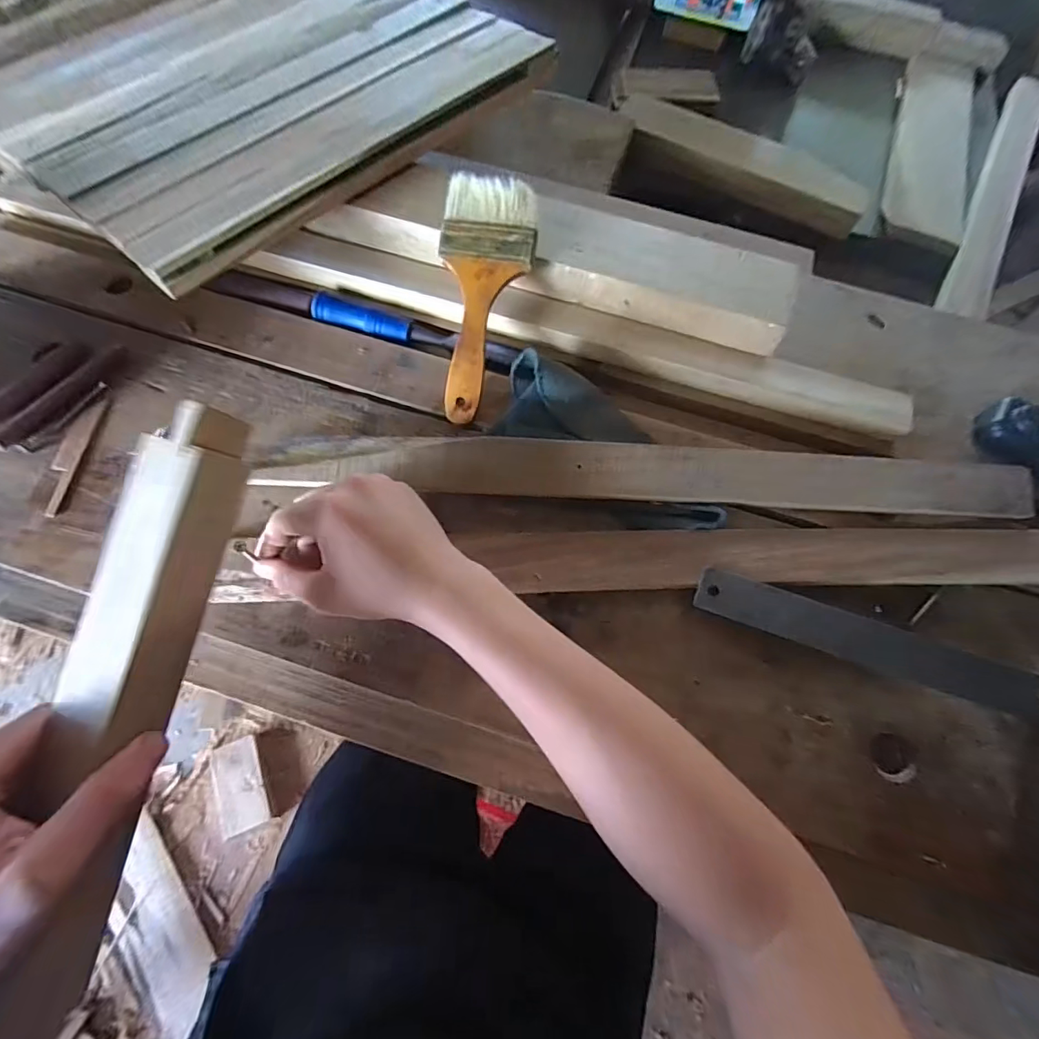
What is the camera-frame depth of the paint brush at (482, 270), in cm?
38.3
